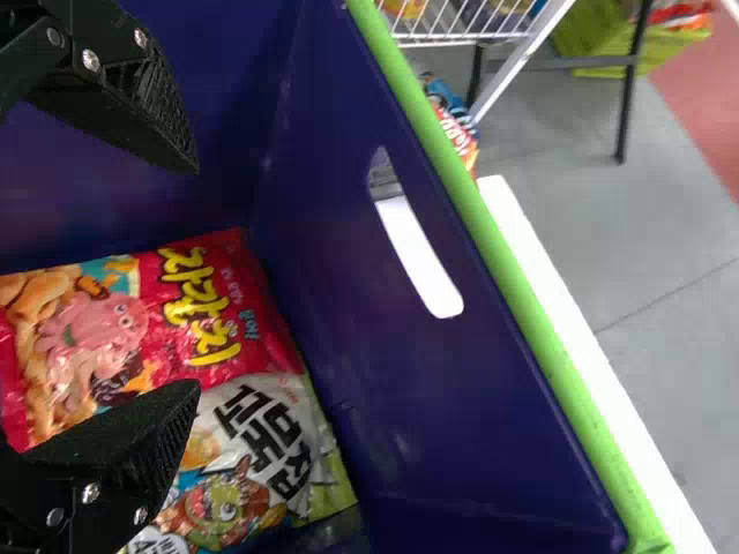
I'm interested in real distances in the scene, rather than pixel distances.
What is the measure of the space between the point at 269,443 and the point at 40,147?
28.6 centimetres

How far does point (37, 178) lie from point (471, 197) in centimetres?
30.7

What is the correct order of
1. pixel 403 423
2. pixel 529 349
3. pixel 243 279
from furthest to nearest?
pixel 243 279, pixel 403 423, pixel 529 349

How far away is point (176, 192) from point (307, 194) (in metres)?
0.13

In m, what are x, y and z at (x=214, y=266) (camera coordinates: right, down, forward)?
(-0.156, -0.008, 0.442)

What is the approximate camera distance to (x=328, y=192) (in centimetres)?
34.6

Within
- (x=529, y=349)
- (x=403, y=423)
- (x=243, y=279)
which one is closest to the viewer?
(x=529, y=349)

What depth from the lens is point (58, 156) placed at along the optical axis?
0.32m

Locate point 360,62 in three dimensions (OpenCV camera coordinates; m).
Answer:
(-0.008, -0.128, 0.273)

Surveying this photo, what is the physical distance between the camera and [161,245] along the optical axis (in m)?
0.46

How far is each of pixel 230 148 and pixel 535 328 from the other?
295 mm

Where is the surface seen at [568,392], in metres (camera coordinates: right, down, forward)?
(0.094, 0.058, 0.220)

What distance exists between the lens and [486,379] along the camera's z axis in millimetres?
255

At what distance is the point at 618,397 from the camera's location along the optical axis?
2.148 ft

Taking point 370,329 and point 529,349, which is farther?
point 370,329

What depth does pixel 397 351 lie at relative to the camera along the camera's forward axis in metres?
0.32

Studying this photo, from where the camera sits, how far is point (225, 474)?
0.37m

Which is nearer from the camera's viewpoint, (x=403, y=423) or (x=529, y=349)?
(x=529, y=349)

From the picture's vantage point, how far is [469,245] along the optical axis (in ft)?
0.79

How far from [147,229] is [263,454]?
23.7 centimetres

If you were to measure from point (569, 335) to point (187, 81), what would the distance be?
0.58m

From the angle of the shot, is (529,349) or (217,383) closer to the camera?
(529,349)

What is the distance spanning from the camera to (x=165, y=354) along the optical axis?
15.13 inches
